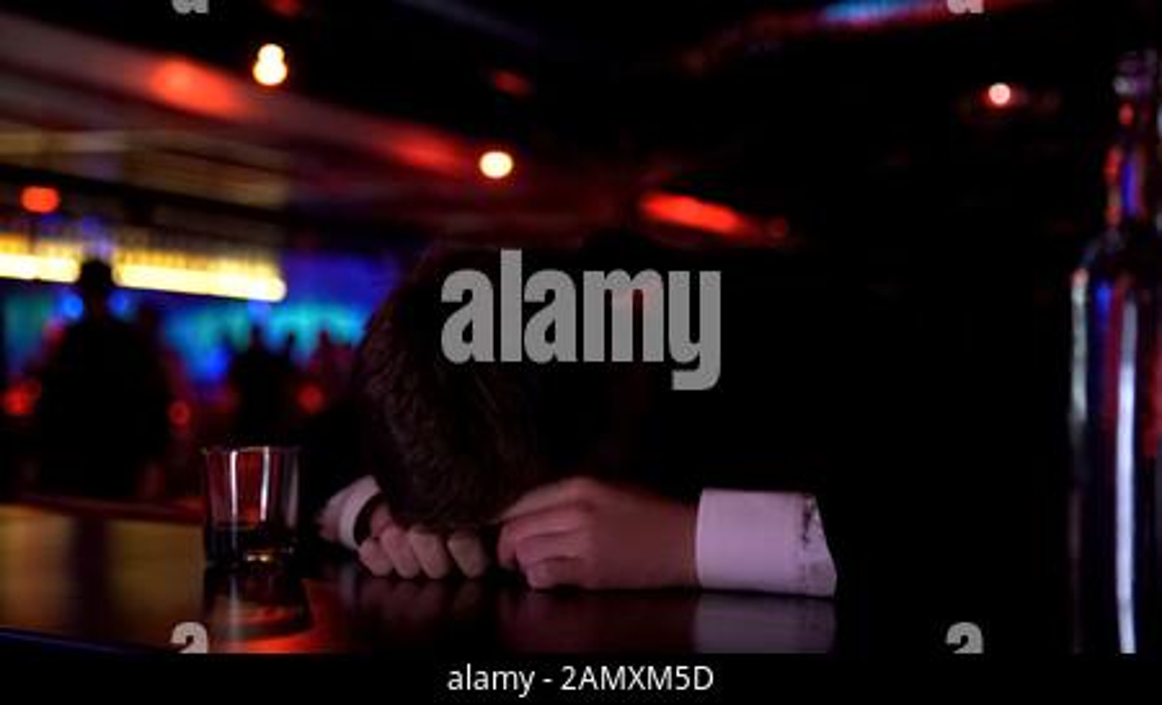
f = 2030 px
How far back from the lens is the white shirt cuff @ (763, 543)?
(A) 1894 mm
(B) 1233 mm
B
